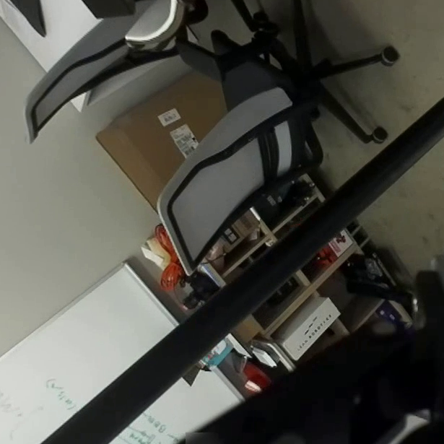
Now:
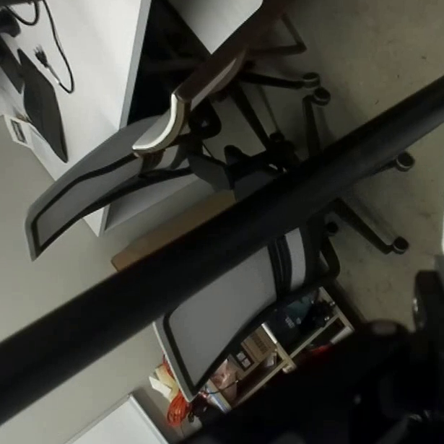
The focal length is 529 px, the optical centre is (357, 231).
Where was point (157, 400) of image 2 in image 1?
[150, 267]
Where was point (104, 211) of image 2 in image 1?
[89, 90]
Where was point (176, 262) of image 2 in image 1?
[289, 253]
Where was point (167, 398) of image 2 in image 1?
[160, 267]
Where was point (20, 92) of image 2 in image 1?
out of view
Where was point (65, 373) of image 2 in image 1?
[235, 323]
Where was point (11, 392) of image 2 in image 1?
[213, 336]
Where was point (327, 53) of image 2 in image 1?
out of view
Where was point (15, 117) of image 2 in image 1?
out of view
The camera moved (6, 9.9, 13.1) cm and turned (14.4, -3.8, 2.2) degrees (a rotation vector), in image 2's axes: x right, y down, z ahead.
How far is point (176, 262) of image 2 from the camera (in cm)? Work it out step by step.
In image 1: (289, 253)
Lens distortion: small
Corrected for the turn = (289, 253) rotated by (-14.4, 3.8, -2.2) degrees = (326, 392)
Disparity in x = 326 - 176 = 150 px
Pixels from centre = 326 - 357 = -31 px
Depth = (focal length * move right - pixels from centre * move ahead) / disparity = (529 * 6 - (-31) * 13.1) / 150 = (3174 - (-406.1)) / 150 = 3580.1 / 150 = 23.9 cm
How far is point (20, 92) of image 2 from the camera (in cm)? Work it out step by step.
In image 1: out of view, so can't triangulate
Estimated depth ~ 179.1 cm
